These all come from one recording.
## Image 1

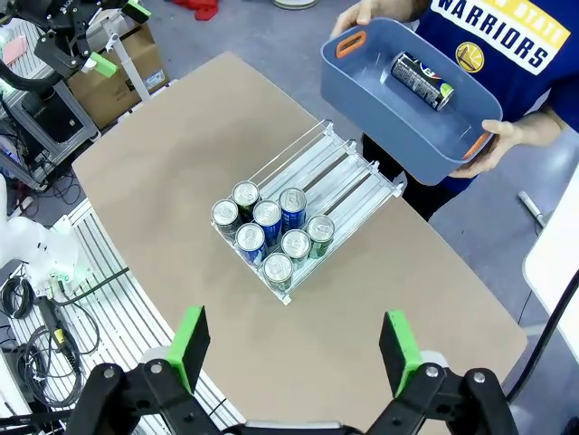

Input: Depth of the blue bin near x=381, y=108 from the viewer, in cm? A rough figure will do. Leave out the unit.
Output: 44
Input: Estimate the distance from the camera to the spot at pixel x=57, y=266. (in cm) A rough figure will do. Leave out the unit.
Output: 74
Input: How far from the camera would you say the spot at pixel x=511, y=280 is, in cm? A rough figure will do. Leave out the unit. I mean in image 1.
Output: 159
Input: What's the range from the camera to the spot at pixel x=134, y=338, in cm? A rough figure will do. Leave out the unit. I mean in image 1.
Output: 77
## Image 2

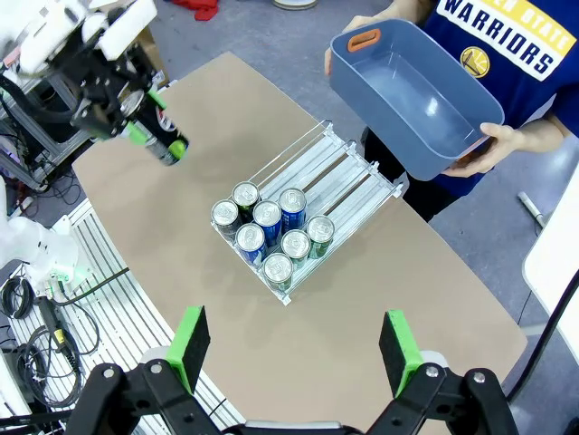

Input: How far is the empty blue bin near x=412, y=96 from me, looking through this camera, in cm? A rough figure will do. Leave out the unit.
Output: 56
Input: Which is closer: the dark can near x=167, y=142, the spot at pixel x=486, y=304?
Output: dark can near x=167, y=142
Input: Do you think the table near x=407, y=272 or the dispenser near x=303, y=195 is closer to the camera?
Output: dispenser
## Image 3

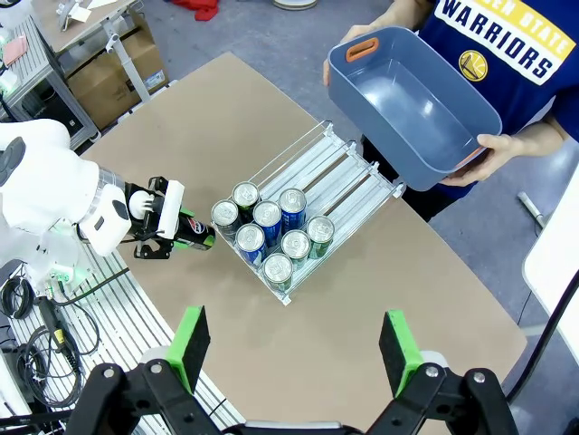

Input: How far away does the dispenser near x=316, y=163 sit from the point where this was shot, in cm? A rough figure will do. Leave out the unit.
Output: 77
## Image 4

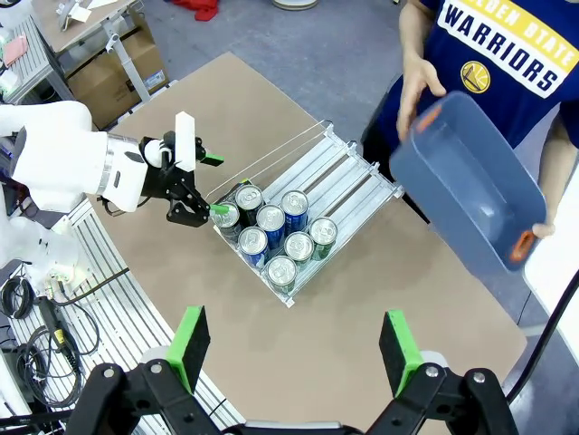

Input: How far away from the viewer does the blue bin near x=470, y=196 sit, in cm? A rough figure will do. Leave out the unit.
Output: 55
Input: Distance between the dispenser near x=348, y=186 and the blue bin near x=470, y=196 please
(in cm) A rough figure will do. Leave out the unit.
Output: 29
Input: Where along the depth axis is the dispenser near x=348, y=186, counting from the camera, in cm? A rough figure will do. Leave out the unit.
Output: 75
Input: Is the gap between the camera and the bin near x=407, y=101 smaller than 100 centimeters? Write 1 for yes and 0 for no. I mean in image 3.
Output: 1
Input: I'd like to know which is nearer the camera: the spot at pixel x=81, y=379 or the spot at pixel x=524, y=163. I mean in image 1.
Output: spot at pixel x=81, y=379
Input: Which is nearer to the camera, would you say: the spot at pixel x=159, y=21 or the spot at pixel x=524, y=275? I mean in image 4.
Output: spot at pixel x=524, y=275
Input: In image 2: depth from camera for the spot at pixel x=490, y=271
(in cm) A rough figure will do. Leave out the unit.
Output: 161
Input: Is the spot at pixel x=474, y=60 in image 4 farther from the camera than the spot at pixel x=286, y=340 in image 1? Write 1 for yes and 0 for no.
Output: 0
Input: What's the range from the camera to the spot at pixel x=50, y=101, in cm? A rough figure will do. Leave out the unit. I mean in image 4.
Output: 168
